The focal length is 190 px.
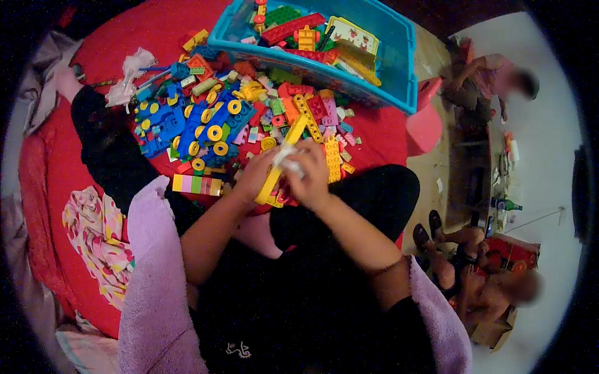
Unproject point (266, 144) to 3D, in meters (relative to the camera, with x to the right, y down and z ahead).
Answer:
(-0.060, -0.107, 0.395)

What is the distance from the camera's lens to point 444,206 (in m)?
1.362

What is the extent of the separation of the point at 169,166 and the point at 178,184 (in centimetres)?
7.3

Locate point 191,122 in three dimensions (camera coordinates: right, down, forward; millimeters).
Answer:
(-197, -138, 308)

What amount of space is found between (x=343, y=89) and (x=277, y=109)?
5.96 inches

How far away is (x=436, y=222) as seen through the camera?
4.426 ft

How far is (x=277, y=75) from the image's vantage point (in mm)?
335

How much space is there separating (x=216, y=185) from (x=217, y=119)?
0.125m

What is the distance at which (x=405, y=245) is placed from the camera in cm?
134.5

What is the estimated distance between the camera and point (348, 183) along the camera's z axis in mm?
450

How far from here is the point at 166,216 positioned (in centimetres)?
27.5

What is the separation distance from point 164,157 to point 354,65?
1.649 ft

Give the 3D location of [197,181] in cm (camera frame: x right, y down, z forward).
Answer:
(-18.2, -2.5, 32.9)

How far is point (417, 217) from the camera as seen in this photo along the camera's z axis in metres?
1.359

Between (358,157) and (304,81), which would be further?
(358,157)

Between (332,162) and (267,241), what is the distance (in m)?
0.222

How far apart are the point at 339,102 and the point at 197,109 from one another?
315 mm

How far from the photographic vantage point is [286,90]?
352 millimetres

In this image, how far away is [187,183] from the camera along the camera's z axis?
0.319 meters
